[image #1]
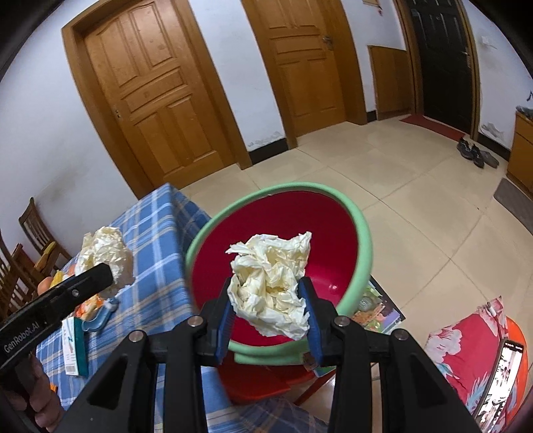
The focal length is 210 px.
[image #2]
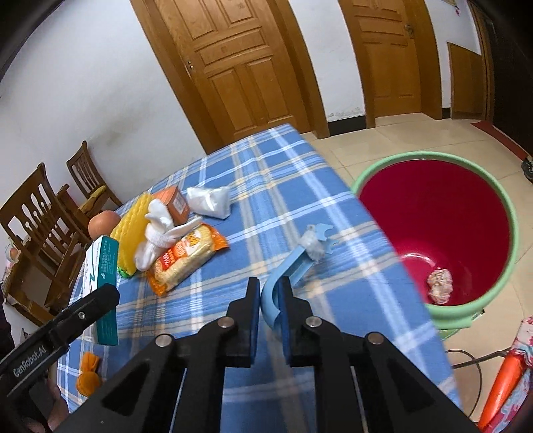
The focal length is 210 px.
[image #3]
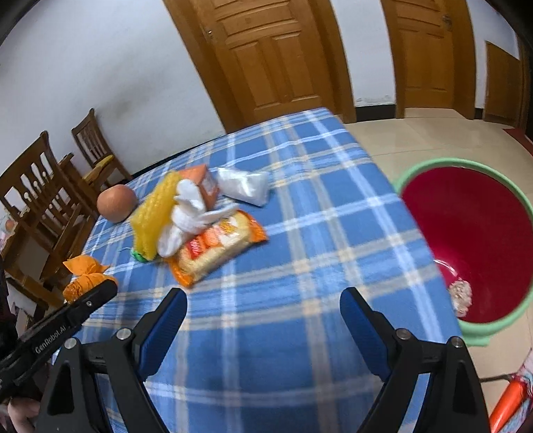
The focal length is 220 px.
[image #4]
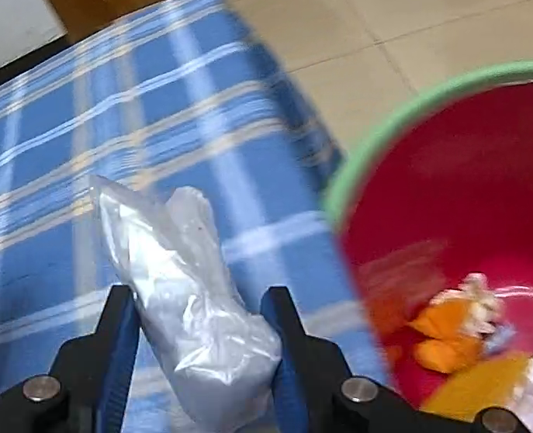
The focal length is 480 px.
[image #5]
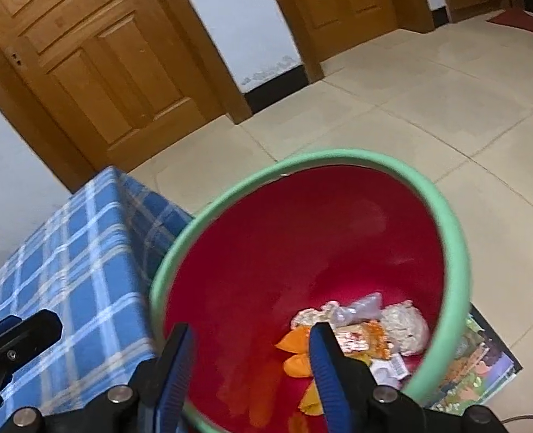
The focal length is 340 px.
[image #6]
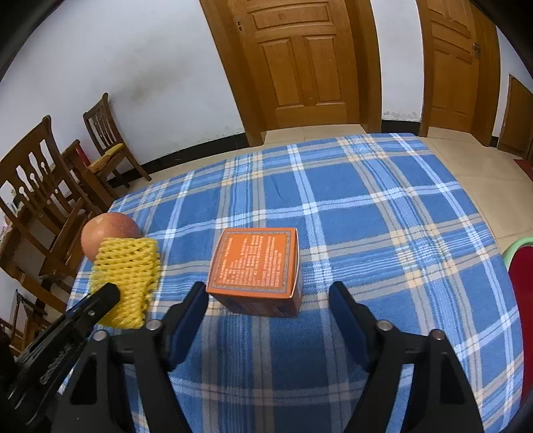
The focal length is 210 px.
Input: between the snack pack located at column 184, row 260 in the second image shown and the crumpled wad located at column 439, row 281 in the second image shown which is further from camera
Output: The crumpled wad is more distant.
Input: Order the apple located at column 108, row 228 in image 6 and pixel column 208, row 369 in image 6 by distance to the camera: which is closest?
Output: Pixel column 208, row 369 in image 6 is closer to the camera.
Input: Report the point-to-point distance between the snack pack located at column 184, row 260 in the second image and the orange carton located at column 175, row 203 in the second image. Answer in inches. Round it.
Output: ~4 inches
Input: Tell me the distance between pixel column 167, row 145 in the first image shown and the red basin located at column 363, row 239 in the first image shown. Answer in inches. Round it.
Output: roughly 69 inches
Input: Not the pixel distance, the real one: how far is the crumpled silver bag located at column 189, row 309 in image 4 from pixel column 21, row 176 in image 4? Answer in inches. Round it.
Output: Estimated: 9 inches.
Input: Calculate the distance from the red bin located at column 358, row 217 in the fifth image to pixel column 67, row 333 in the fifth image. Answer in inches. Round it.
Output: 11 inches
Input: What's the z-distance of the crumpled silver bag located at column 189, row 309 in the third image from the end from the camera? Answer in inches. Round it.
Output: The depth is 4 inches.
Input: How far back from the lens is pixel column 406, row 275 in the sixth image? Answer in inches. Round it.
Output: 5 inches.
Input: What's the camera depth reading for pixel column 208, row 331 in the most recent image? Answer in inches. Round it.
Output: That's 5 inches.
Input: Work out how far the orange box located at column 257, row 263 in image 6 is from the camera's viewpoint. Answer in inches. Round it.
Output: Looks like 4 inches.
